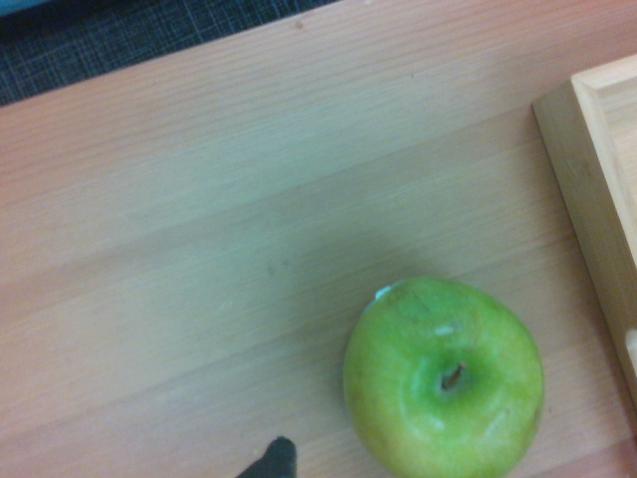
> How do the light yellow-green apple located at 445,378 and the light wooden tray located at 597,190 compare, which is closer to the camera?
the light yellow-green apple
> What depth would a depth sensor at the camera report for point 556,98?
0.241 metres
> Find out if point 457,192 is farther than 0.2 metres from the camera
yes
> what depth is point 182,267 at
0.248 metres
> Where along the depth axis is point 327,339, counting from the camera?
0.249 metres
